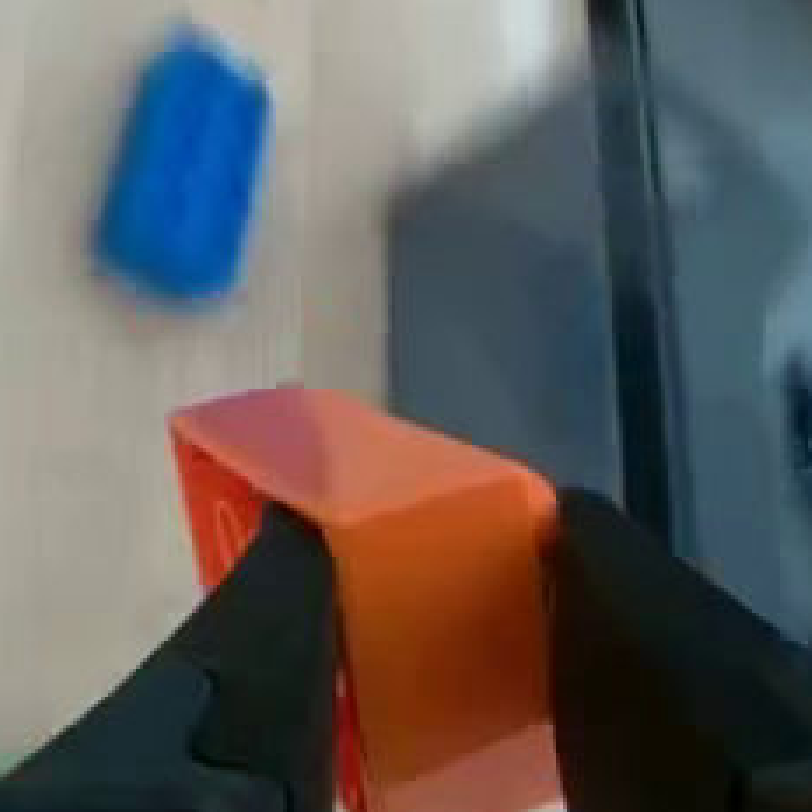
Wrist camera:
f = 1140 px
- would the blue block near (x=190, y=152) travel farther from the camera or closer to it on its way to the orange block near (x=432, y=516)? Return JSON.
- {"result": "closer"}
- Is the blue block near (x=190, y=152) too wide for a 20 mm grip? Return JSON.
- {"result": true}
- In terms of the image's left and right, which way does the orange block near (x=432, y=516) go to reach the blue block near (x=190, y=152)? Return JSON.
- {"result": "left"}
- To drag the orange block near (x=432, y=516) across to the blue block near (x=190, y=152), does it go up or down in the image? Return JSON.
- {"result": "up"}
